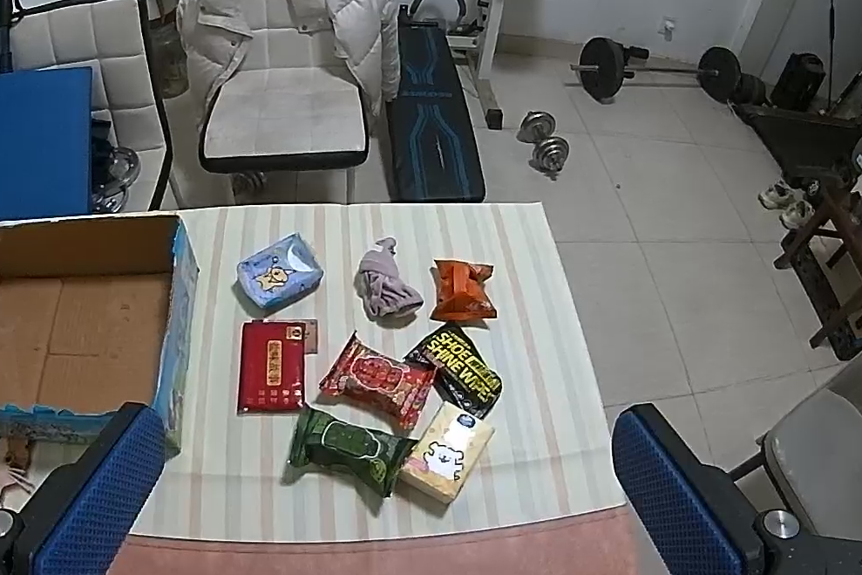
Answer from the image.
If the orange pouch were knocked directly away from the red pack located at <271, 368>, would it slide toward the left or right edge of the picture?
right

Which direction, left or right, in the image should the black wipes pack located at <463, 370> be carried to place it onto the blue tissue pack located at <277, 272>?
left

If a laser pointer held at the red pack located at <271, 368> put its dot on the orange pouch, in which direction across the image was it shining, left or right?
right

